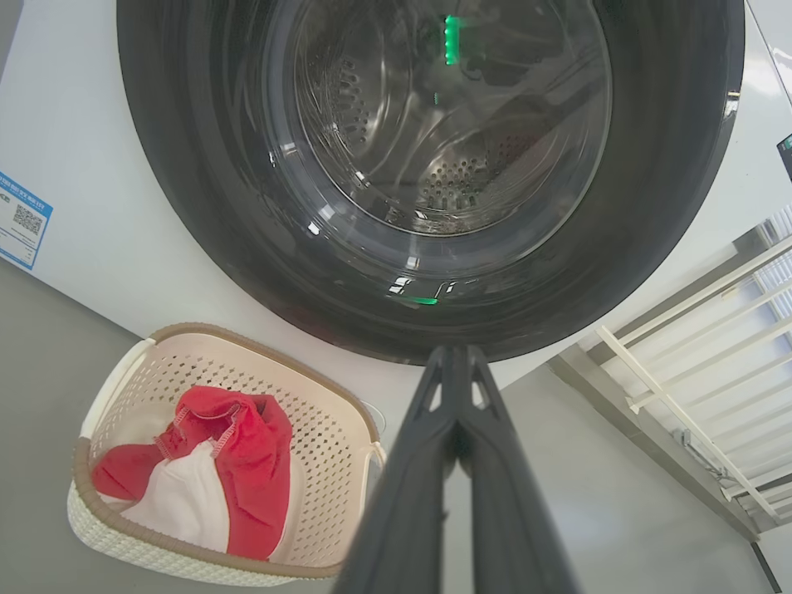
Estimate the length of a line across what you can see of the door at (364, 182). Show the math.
True size ~ 48.1 cm
Opposite edges: (159, 182), (712, 182)
Apparent size = 712 - 159 = 553 px
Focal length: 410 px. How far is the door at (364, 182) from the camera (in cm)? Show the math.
Distance = focal length * true size / apparent size = 410 * 48.1 / 553 = 35.7 cm
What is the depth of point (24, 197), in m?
0.39
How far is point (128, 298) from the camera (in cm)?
46.4
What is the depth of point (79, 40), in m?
0.31
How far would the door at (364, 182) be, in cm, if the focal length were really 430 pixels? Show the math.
Distance = focal length * true size / apparent size = 430 * 48.1 / 553 = 37.4 cm
